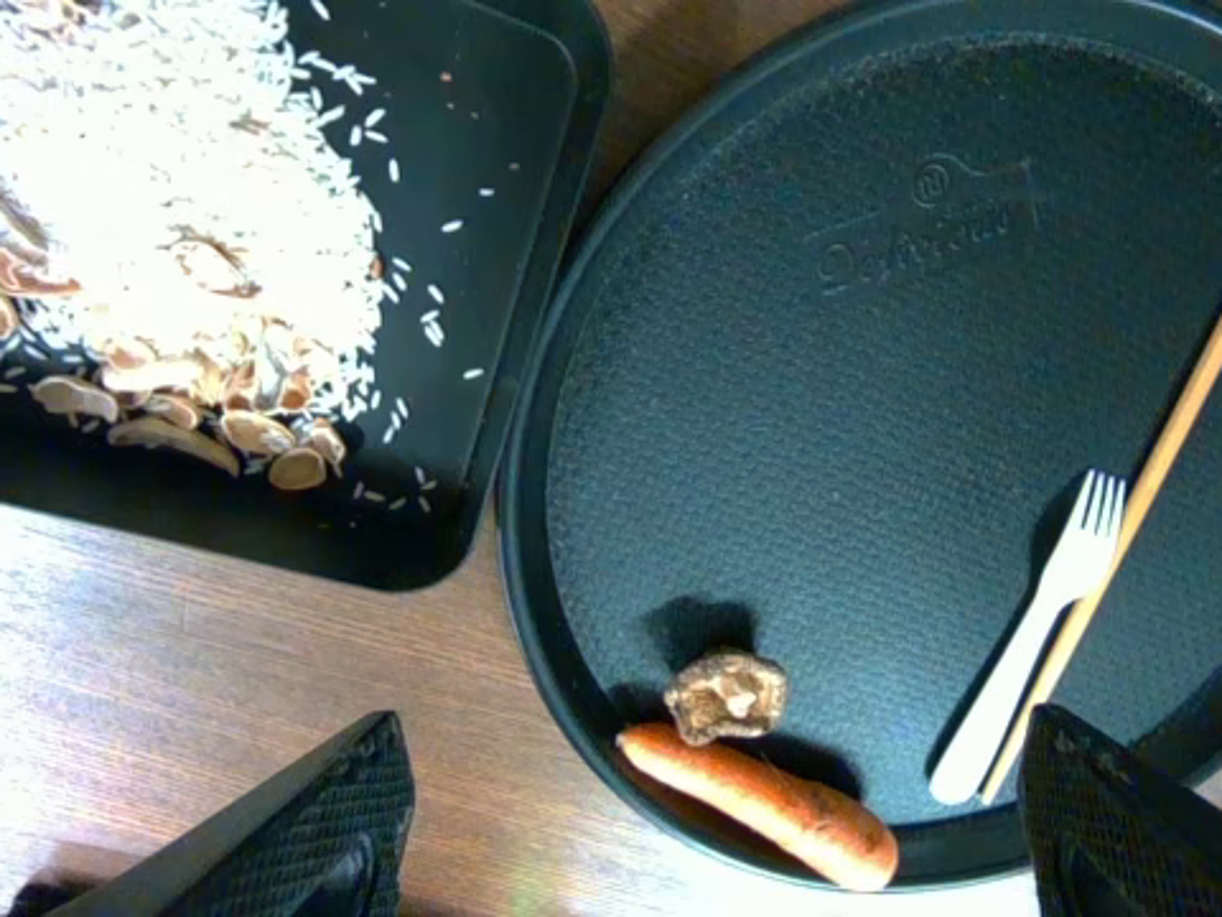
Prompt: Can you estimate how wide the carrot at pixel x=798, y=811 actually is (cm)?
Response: Around 2.5 centimetres, I'd say.

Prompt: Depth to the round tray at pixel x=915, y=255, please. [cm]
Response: About 29.2 centimetres.

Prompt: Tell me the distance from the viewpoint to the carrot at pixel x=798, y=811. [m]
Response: Approximately 0.333 metres.

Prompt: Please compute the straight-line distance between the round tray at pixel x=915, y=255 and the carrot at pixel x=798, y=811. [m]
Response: Straight line: 0.221 metres.

